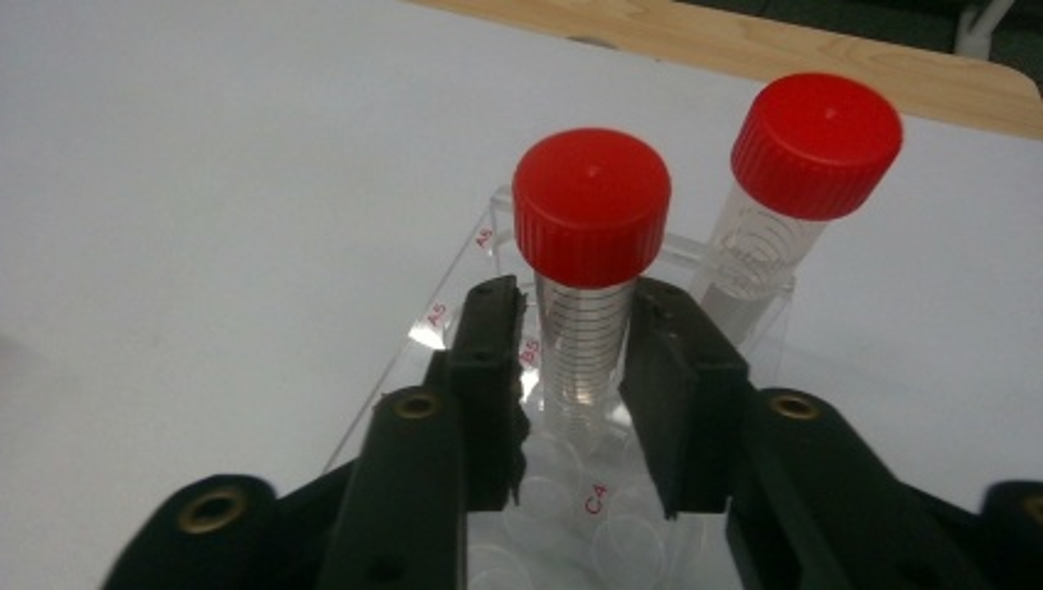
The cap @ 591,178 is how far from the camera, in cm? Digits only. 6.0
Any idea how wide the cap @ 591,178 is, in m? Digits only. 0.017
